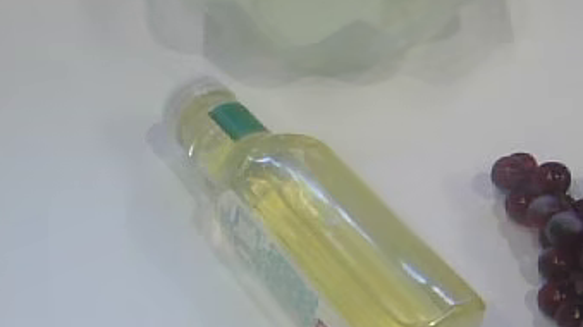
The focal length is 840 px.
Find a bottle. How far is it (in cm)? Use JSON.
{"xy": [382, 308], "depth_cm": 35.8}
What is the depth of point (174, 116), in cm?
47.6
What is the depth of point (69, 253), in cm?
45.7
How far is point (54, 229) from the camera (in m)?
0.467
